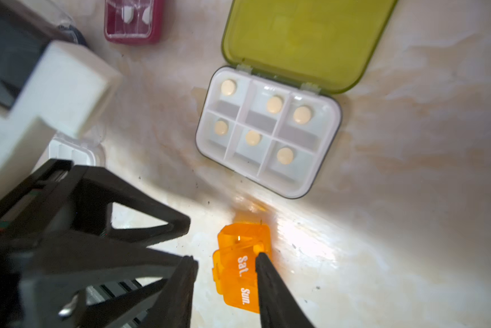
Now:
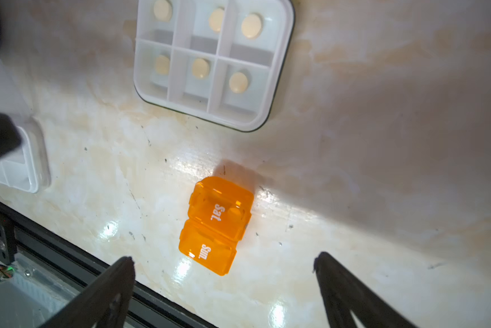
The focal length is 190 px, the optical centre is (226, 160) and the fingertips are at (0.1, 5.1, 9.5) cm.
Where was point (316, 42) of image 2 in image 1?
[357, 136]
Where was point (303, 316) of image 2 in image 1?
out of view
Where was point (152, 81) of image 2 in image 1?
[210, 139]
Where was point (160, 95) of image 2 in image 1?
[215, 151]
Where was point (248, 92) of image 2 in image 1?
[292, 164]
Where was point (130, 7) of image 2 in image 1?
[201, 78]
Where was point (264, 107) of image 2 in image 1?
[307, 182]
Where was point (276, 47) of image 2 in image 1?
[324, 137]
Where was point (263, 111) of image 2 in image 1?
[306, 185]
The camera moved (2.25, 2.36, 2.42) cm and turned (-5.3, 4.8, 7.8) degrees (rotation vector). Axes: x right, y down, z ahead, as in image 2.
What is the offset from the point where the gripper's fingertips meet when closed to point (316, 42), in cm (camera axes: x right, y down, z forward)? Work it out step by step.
Match in image 1: (357, 136)
Lens distortion: small, but non-square pixels can throw off triangulation
Depth by eye ≈ 10.7 cm
Right of the camera ≈ 5.1 cm
Down from the camera ≈ -6.1 cm
Offset = (right, down, depth) - fingertips = (5.1, -6.1, 10.7) - (0.1, 5.1, 9.5) = (5.0, -11.2, 1.2) cm
Between the fingers? no
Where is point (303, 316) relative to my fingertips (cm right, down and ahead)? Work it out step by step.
Match in image 1: out of view, so can't triangulate
Depth by eye ≈ 14.8 cm
Right of the camera ≈ 6.1 cm
Down from the camera ≈ 11.4 cm
Offset = (right, down, depth) - fingertips = (6.1, 11.4, 14.8) - (0.1, 5.1, 9.5) = (6.0, 6.3, 5.3) cm
Between the fingers? no
